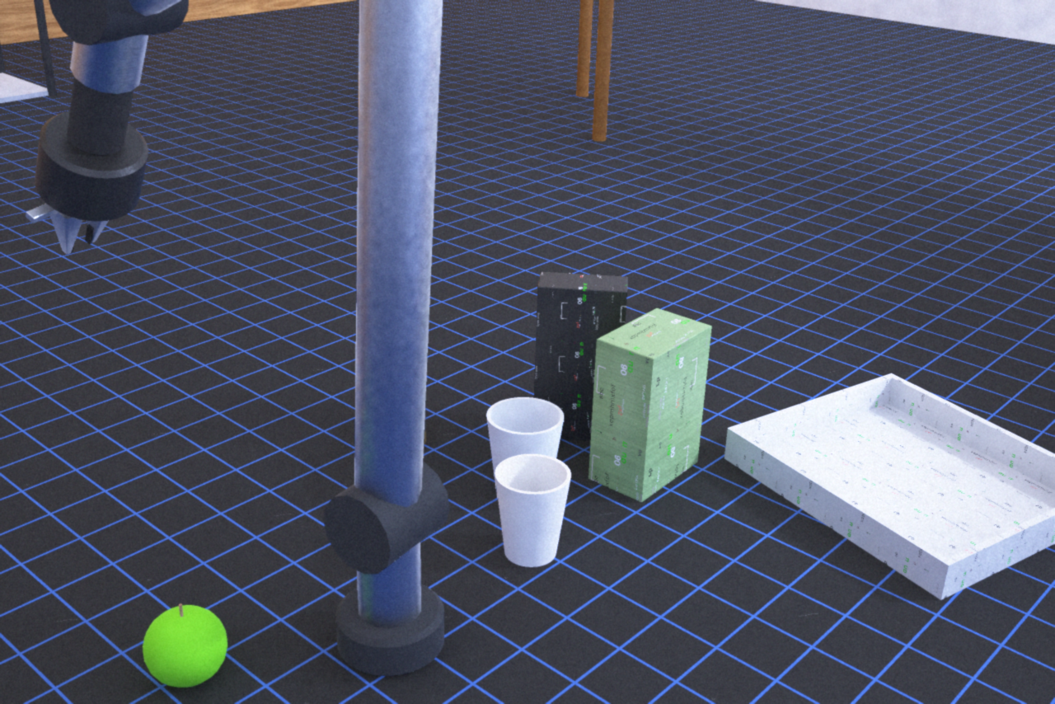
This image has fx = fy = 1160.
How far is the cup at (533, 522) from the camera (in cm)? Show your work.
Real size ≈ 9.9 cm
Edges: (533, 454), (533, 566)
Apparent size = 566 − 454 = 112 px
Distance = focal length × real size / apparent size = 1160 × 9.9 / 112 = 102.5 cm
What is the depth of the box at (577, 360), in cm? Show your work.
Real size ≈ 17.7 cm
Edges: (573, 439), (583, 275)
Apparent size = √((583 − 573)² + (439 − 275)²) = 164 px
Distance = focal length × real size / apparent size = 1160 × 17.7 / 164 = 125.2 cm
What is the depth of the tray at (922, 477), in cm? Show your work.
Real size ≈ 27.9 cm
Edges: (806, 402), (1036, 552)
Apparent size = √((1036 − 806)² + (552 − 402)²) = 275 px
Distance = focal length × real size / apparent size = 1160 × 27.9 / 275 = 117.7 cm
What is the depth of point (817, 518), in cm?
110.2
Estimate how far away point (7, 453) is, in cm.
116.9
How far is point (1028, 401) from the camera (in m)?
1.335
